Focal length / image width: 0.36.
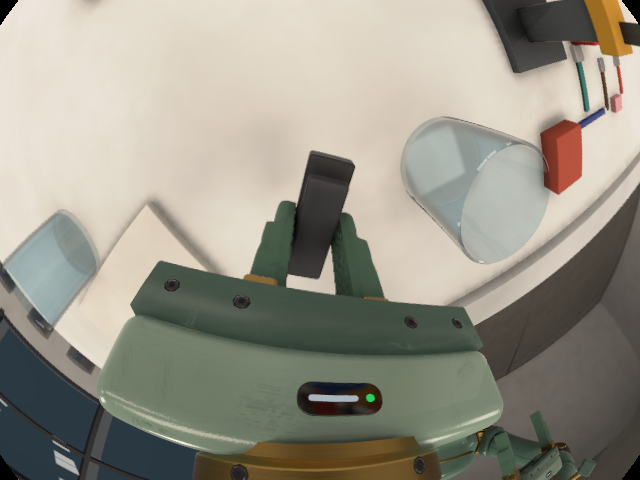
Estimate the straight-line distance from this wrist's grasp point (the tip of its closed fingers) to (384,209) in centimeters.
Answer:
10.3

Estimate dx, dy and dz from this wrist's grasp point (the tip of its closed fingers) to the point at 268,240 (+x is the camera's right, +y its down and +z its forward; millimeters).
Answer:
(-19, 14, -48)

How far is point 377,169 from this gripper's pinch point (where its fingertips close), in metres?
0.093

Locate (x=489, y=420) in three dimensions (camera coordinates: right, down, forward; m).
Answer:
(0.048, 0.051, 0.039)

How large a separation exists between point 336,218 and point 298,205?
24 millimetres

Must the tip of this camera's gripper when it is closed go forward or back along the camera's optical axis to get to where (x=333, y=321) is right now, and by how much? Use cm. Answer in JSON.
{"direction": "back", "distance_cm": 9.2}

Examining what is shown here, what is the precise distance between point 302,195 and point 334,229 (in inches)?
1.04

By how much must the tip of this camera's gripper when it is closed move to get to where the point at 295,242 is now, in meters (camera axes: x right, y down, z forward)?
(-0.010, 0.015, -0.018)

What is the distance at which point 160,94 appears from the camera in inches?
5.94

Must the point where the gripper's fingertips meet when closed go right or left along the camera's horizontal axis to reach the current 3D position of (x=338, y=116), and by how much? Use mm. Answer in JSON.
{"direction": "right", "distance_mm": 20}

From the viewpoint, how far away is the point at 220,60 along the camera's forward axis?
143mm

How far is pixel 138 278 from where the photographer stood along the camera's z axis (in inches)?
10.01

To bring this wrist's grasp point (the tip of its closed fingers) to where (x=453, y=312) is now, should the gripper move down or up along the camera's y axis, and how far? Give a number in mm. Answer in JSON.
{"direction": "down", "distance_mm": 40}

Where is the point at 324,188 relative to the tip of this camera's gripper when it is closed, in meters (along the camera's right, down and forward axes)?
(0.006, -0.013, -0.036)

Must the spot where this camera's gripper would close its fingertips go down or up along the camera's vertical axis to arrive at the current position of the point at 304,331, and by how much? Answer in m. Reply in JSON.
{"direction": "down", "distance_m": 0.036}

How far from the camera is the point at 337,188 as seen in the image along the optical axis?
117 millimetres

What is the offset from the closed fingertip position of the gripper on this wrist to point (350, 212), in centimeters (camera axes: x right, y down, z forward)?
(3.4, -1.4, 7.6)

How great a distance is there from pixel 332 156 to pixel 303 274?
7.5 cm

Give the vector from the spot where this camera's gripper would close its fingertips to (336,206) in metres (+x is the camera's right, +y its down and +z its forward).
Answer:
(0.013, -0.004, -0.030)

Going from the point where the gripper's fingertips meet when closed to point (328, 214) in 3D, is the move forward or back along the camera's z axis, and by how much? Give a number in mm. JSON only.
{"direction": "back", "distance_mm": 28}
